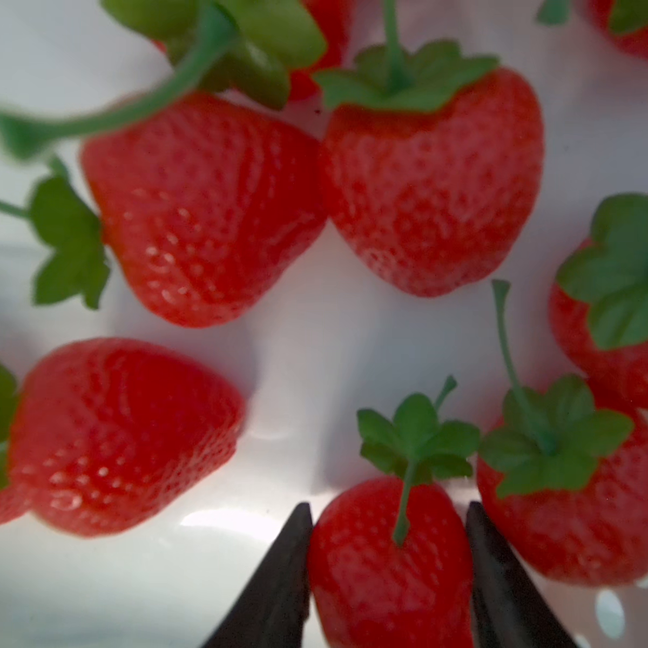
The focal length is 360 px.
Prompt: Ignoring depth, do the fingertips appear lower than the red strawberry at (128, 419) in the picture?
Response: Yes.

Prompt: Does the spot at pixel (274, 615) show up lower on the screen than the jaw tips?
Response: Yes.

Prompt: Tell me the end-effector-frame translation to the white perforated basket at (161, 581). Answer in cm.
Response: Left by 6.8 centimetres, then down by 3.1 centimetres, then forward by 0.3 centimetres.

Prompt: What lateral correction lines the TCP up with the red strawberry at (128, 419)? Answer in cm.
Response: Left by 4.7 centimetres.

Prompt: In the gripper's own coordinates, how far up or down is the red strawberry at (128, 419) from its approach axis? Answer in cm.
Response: Up by 4.1 centimetres.

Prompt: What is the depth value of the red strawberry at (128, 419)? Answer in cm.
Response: 6.8 centimetres.

